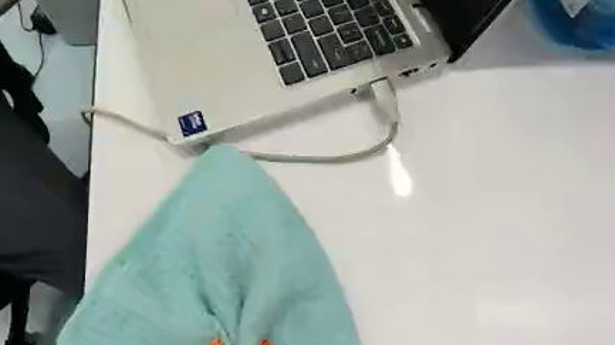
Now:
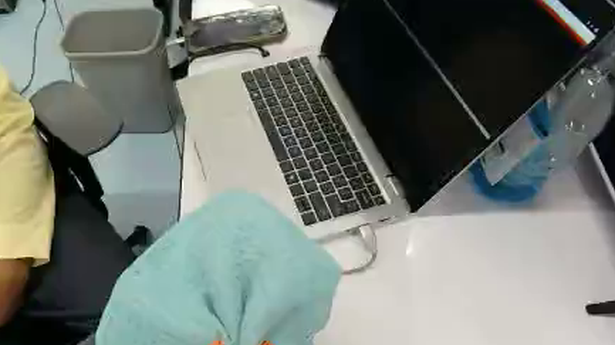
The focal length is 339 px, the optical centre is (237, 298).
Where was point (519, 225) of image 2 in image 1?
[605, 82]
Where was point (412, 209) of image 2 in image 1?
[453, 53]
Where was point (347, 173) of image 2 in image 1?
[351, 3]
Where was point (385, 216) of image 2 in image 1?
[411, 66]
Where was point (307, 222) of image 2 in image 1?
[289, 80]
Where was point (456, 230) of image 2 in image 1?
[517, 89]
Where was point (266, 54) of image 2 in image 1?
out of view
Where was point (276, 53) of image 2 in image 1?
out of view
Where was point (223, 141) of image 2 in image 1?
out of view
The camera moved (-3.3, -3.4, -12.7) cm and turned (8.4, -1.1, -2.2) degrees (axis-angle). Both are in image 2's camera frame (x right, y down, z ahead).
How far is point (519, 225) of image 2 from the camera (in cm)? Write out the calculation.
Match in image 1: (605, 82)
Lens distortion: too large to triangulate
Depth by eye ~ 39.6 cm
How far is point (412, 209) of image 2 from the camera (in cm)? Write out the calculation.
Match in image 1: (453, 53)
Lens distortion: small
With the camera's turn undone = (453, 53) rotated by (-8.4, 1.1, 2.2) degrees = (451, 127)
Shift in y = 127 - 209 = -82 px
Pixels from centre = 127 - 298 = -171 px
Depth = (focal length * move down - pixels from centre * move ahead) / shift = (339 * (-3.4) - (-171) * (-12.7)) / (-82) = (-1152.6 - 2171.7) / (-82) = -3324.3 / (-82) = 40.5 cm
